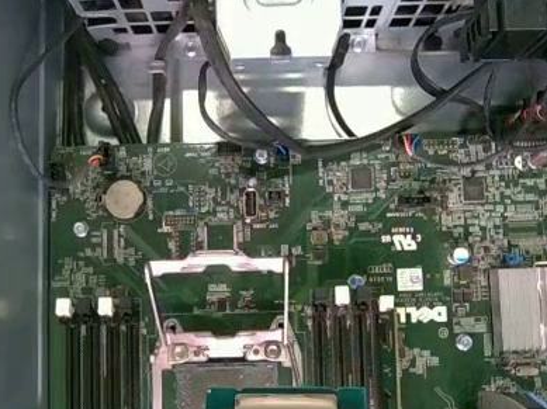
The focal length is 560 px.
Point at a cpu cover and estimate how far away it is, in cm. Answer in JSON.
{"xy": [218, 264], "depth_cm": 28.7}
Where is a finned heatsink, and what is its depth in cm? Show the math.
Location: (540, 307)
Edge pixels: (537, 267), (543, 350)
Span in the image = sqrt((543 - 537)^2 + (350 - 267)^2) = 83 px
Physical span: about 4.1 cm
Depth = focal length * physical span / span in the image = 560 * 4.1 / 83 = 27.7 cm
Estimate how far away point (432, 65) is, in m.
0.309
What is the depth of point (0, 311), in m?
0.238
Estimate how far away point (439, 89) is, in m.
0.280
